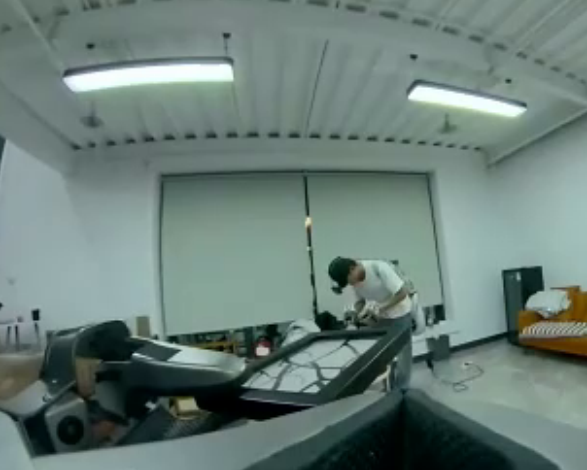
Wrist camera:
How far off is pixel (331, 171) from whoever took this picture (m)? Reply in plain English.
Measured from the camera, pixel (331, 171) is 3.85 m away.

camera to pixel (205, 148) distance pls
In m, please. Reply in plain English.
The distance between the lens and pixel (205, 148) is 3.61 m.

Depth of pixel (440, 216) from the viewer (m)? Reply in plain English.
The distance from the camera to pixel (440, 216) comes out to 3.58 m.

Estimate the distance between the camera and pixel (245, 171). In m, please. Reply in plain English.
In this image, the depth of pixel (245, 171) is roughly 3.80 m.

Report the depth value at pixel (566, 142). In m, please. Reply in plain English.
Looking through the camera, pixel (566, 142) is about 2.32 m away.

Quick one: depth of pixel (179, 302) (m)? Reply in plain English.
In this image, the depth of pixel (179, 302) is roughly 3.57 m.

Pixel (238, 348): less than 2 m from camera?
No.

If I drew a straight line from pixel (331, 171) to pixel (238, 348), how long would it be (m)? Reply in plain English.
Measured point to point, pixel (331, 171) and pixel (238, 348) are 2.46 m apart.

